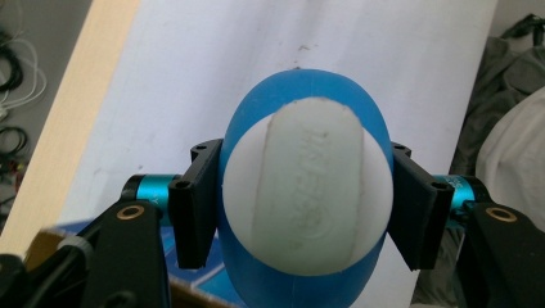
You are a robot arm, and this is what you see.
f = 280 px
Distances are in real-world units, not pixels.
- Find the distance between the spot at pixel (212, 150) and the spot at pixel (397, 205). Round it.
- 7 cm.
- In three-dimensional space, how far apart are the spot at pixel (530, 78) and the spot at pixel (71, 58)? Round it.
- 73 cm.
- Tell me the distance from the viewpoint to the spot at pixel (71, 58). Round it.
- 44 cm.
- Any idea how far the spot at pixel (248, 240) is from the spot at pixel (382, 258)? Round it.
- 36 cm.
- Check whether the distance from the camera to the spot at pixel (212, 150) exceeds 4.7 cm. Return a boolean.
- True
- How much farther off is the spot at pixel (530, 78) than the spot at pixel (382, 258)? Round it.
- 6 cm.
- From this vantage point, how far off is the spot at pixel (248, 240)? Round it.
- 7 cm.
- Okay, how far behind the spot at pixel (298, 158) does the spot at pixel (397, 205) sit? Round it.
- 2 cm.
